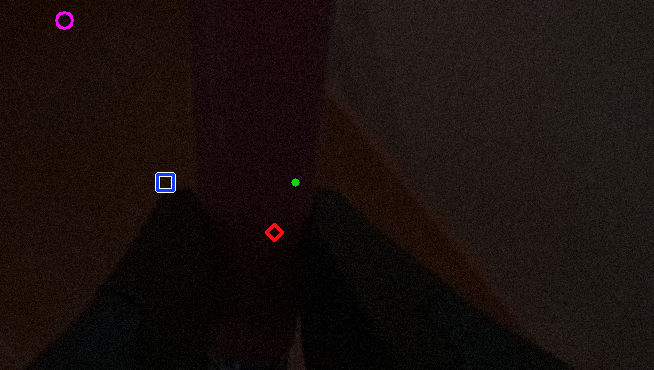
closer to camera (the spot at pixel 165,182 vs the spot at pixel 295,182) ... the spot at pixel 295,182
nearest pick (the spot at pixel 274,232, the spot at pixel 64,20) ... the spot at pixel 274,232
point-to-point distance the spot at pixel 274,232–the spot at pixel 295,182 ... 0.7 cm
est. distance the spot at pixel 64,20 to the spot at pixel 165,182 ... 6.1 cm
